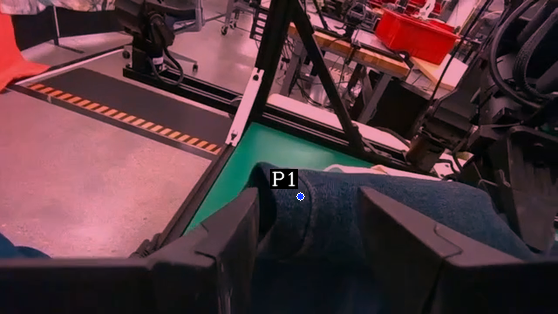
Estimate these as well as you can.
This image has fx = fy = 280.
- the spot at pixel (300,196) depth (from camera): 15.3 cm
